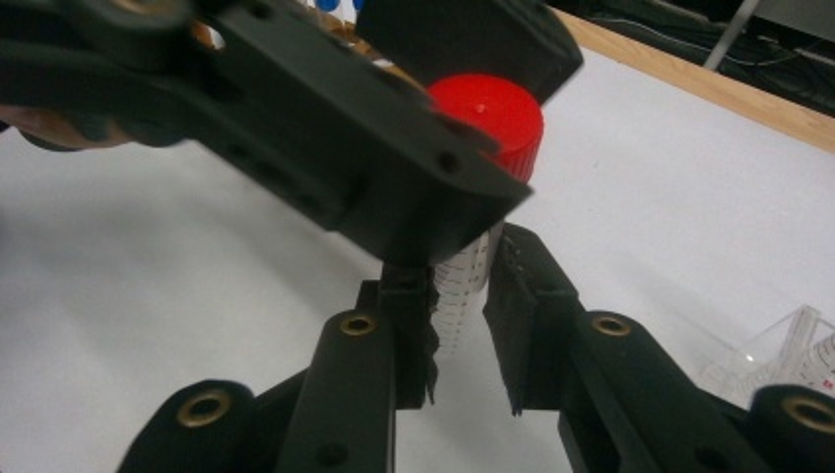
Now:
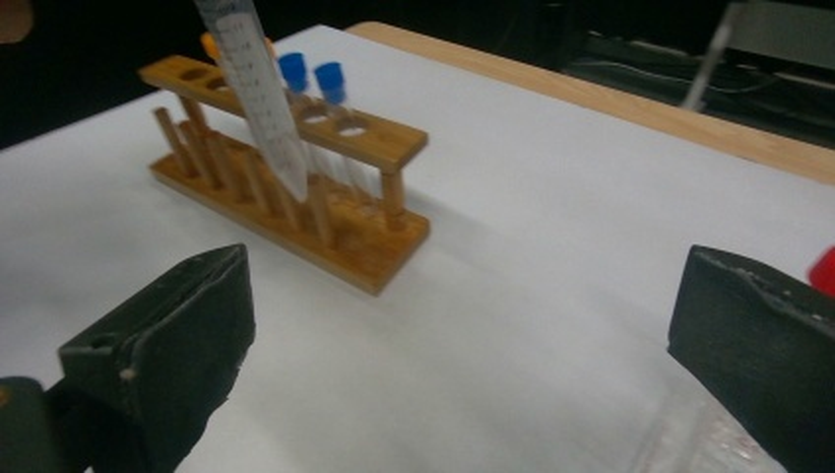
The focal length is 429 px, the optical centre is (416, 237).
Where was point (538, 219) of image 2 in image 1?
[570, 179]
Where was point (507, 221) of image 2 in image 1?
[536, 179]
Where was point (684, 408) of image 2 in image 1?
[712, 388]
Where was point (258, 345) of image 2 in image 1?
[269, 290]
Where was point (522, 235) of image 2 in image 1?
[553, 195]
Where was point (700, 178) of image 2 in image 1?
[739, 151]
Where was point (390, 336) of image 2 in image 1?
hidden
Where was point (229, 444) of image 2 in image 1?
hidden
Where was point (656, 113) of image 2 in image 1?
[694, 77]
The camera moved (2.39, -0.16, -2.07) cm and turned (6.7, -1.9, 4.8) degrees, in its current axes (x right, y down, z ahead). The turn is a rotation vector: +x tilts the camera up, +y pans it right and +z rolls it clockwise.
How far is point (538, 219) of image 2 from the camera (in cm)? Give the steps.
Match in image 1: (570, 179)
Lens distortion: small
Corrected for the turn = (570, 179) rotated by (-6.7, 1.9, -4.8) degrees = (581, 216)
Parallax in x = 581 − 538 = 43 px
Pixels from centre = 581 − 416 = 165 px
Depth = (focal length × move right − pixels from centre × move ahead) / parallax = (429 × 2.39 − 165 × (-2.07)) / 43 = (1025.31 − (-341.55)) / 43 = 1366.86 / 43 = 31.8 cm
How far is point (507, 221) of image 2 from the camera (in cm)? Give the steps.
Match in image 1: (536, 179)
Lens distortion: small
Corrected for the turn = (536, 179) rotated by (-6.7, 1.9, -4.8) degrees = (547, 219)
Parallax in x = 547 − 507 = 40 px
Pixels from centre = 547 − 416 = 131 px
Depth = (focal length × move right − pixels from centre × move ahead) / parallax = (429 × 2.39 − 131 × (-2.07)) / 40 = (1025.31 − (-271.17)) / 40 = 1296.48 / 40 = 32.4 cm
